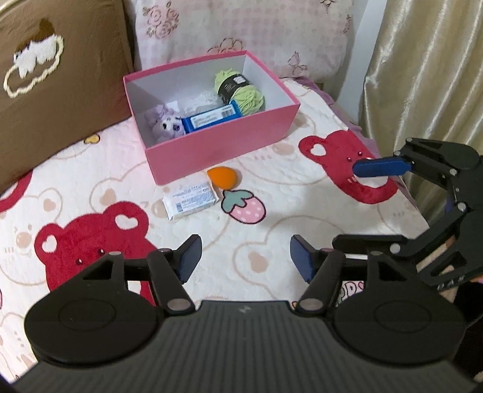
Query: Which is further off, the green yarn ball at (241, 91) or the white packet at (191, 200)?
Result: green yarn ball
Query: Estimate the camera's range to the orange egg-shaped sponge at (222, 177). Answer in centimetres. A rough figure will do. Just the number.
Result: 37
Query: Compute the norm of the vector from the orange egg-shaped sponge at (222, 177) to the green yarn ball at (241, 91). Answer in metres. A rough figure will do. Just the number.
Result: 0.19
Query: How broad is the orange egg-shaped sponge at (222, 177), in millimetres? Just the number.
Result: 50
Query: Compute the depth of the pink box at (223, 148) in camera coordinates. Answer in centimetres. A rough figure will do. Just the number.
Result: 38
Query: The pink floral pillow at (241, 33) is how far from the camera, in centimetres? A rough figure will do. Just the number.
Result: 42
